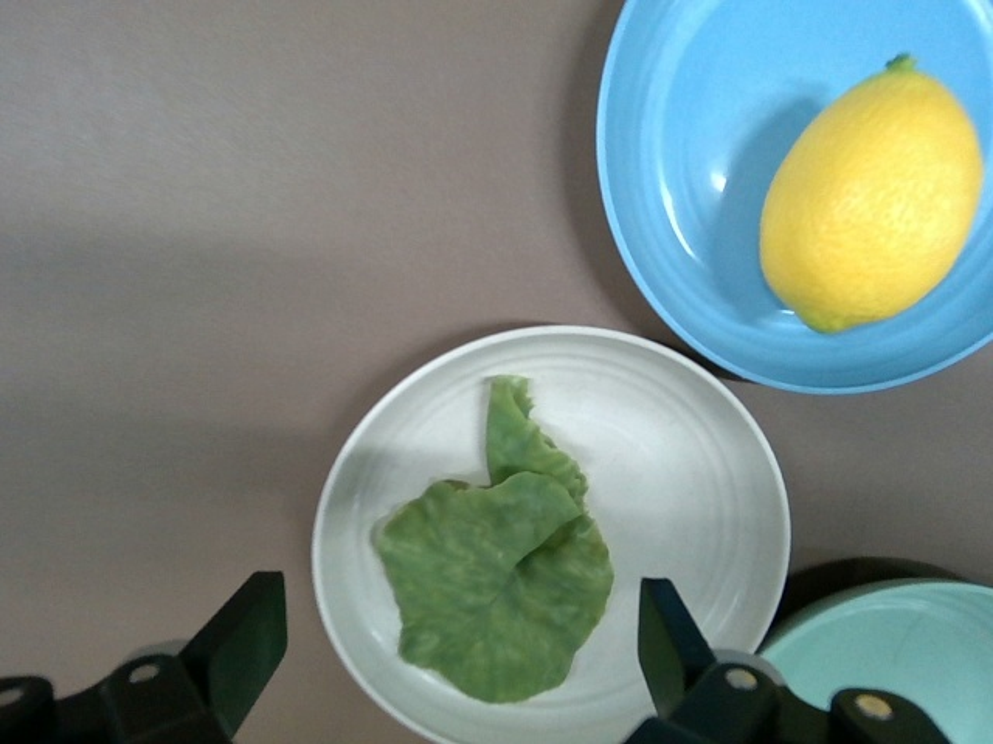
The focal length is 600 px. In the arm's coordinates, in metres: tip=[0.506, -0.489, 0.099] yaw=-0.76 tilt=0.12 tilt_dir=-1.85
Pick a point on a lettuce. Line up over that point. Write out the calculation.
Lettuce: pixel (497, 583)
Going straight down, the gripper lands at: (464, 487)
Offset right in the picture ≈ 0.013 m
Offset up in the picture ≈ -0.041 m
Picture right, in the arm's axes = (cos(yaw), sin(yaw)) = (cos(-0.76), sin(-0.76)) = (0.725, -0.689)
Picture up, in the arm's axes = (-sin(yaw), cos(yaw)) = (0.689, 0.725)
Move = offset right * picture right + offset up * picture up = 0.013 * (0.725, -0.689) + (-0.041) * (0.689, 0.725) = (-0.019, -0.039) m
Goal = tip + move = (0.506, -0.489) + (-0.019, -0.039) = (0.487, -0.528) m
Distance to move = sqrt((-0.019)^2 + (-0.039)^2) = 0.043 m
Already lined up (within 0.02 m)? 0.043 >= 0.02, so no
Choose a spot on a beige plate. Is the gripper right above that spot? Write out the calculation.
Beige plate: pixel (689, 450)
Going straight down, the gripper lands at: (464, 487)
Offset right in the picture ≈ 0.097 m
Offset up in the picture ≈ 0.011 m
Picture right, in the arm's axes = (cos(yaw), sin(yaw)) = (cos(-0.76), sin(-0.76)) = (0.725, -0.689)
Picture up, in the arm's axes = (-sin(yaw), cos(yaw)) = (0.689, 0.725)
Move = offset right * picture right + offset up * picture up = 0.097 * (0.725, -0.689) + 0.011 * (0.689, 0.725) = (0.078, -0.059) m
Goal = tip + move = (0.506, -0.489) + (0.078, -0.059) = (0.584, -0.548) m
Distance to move = sqrt(0.078^2 + (-0.059)^2) = 0.098 m
Lined up (within 0.02 m)? 0.098 >= 0.02, so no
